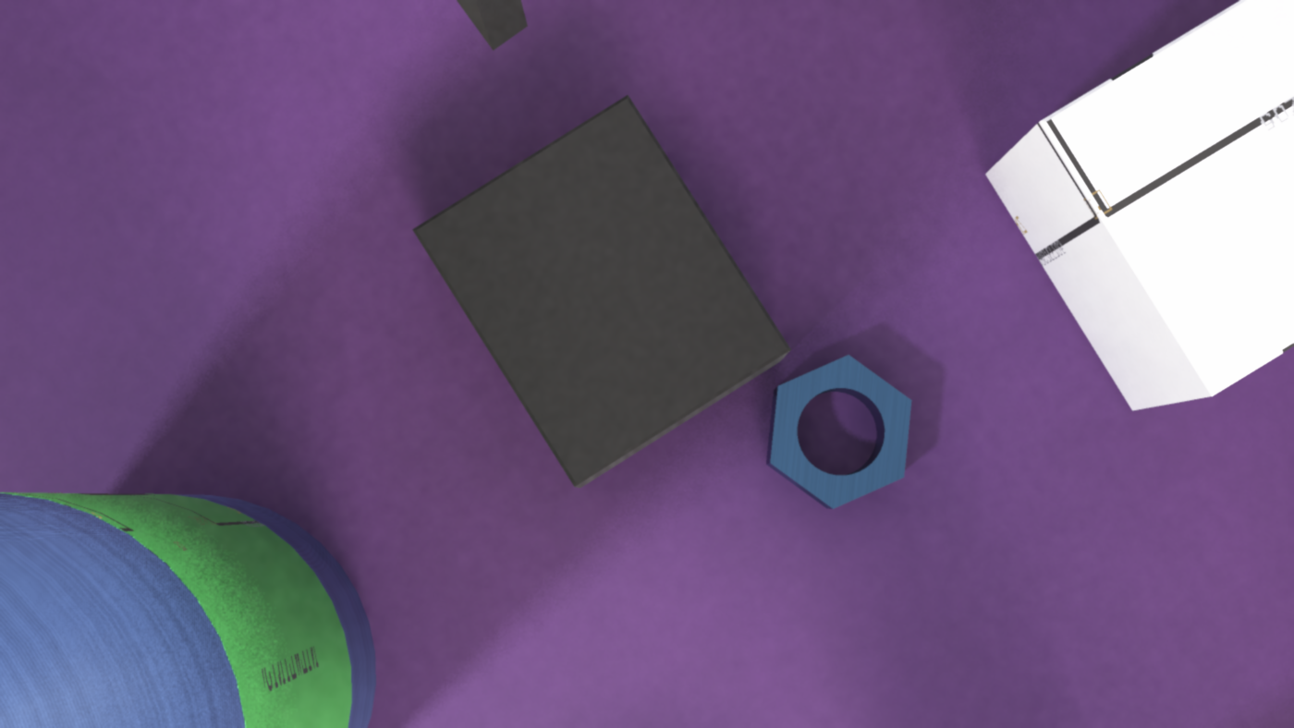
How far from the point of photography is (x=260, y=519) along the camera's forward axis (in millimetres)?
450

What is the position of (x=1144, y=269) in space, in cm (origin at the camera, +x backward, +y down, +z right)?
(-41.6, -2.0, 10.6)

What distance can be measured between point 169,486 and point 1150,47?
10.53 inches

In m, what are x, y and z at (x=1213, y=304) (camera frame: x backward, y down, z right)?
(-0.416, -0.013, 0.120)

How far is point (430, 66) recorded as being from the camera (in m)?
0.49

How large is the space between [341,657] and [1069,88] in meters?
0.23

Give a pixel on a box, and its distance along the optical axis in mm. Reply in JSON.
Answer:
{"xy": [602, 292], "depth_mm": 445}

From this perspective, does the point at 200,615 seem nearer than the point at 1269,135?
Yes

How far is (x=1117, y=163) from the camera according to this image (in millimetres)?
418

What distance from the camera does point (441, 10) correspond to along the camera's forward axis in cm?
49.1

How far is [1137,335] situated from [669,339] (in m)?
0.11

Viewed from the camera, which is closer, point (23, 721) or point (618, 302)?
point (23, 721)

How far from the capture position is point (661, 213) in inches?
17.57

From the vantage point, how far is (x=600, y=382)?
1.455 feet

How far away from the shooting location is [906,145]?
489 mm

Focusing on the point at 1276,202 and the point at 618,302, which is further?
the point at 618,302

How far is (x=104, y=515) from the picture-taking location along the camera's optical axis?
0.33 metres

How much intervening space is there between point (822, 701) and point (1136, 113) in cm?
16.2
